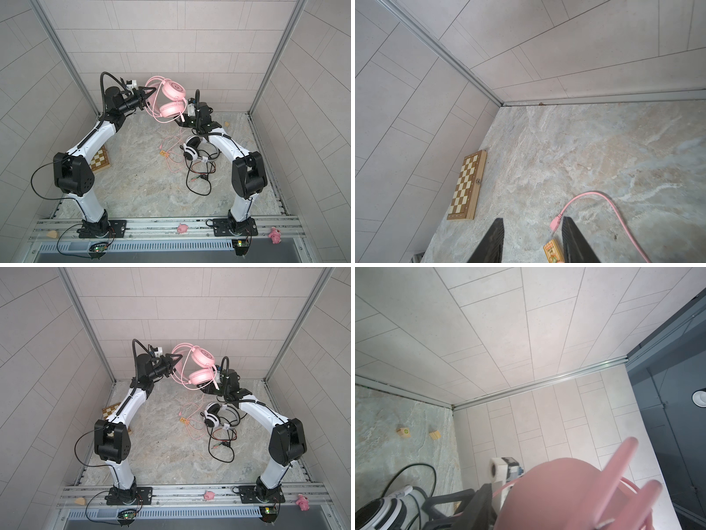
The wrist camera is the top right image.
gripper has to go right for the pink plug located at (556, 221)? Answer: Yep.
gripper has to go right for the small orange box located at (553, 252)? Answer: Yep.
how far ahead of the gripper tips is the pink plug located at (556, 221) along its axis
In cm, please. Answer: 15.3 cm.
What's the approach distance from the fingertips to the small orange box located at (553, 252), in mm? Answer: 108 mm.
